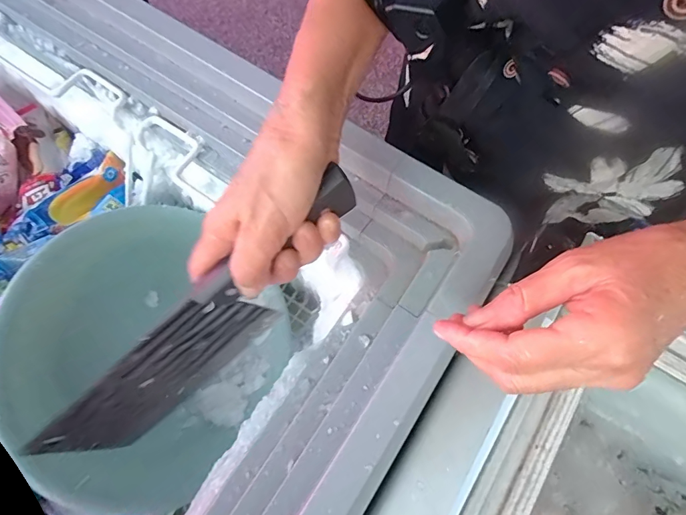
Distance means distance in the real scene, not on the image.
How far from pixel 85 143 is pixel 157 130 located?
0.183 meters

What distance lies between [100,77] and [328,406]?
386mm

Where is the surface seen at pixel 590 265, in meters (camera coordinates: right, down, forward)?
(0.119, 0.004, 0.195)

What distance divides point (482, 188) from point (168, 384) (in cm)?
30.3

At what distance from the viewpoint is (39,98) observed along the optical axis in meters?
0.507

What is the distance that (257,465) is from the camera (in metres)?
0.297

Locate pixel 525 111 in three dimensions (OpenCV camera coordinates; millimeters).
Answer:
(137, -109, 304)

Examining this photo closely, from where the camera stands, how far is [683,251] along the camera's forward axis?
0.611ft

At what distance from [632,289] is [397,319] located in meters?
0.150

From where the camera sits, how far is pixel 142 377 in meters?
0.296

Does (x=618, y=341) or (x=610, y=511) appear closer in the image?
(x=618, y=341)

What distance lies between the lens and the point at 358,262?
36.0cm

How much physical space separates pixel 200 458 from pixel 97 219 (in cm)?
27.5

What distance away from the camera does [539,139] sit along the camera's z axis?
0.309m

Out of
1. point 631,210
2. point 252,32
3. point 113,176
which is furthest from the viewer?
point 252,32

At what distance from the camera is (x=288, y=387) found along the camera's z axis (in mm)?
317

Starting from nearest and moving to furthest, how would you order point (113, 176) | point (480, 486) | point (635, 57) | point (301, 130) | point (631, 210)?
1. point (635, 57)
2. point (301, 130)
3. point (480, 486)
4. point (631, 210)
5. point (113, 176)

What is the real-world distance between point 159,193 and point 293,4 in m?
1.351

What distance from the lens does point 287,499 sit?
0.255m

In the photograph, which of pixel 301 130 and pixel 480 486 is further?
pixel 480 486

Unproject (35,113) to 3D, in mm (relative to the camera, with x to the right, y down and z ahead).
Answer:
(-409, -192, 541)

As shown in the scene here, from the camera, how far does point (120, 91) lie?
0.400m

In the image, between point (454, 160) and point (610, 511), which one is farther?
point (610, 511)
